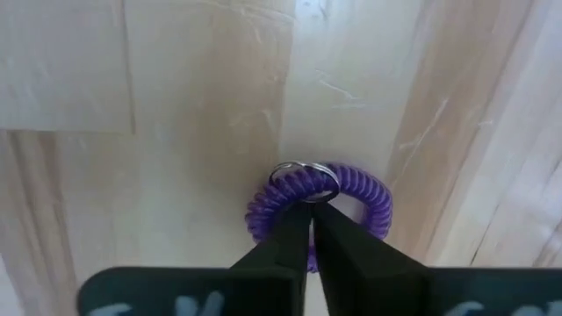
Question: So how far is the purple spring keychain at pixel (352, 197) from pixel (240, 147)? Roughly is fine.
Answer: Approx. 46 millimeters

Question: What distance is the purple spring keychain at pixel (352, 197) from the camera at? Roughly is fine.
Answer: Approx. 107 millimeters

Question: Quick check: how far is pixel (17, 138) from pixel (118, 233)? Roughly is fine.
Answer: Approx. 39 millimeters

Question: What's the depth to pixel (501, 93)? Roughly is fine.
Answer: Approx. 101 millimeters

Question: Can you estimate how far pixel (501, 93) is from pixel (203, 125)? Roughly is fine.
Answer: Approx. 104 millimeters

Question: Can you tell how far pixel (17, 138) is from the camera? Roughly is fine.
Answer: Approx. 78 millimeters

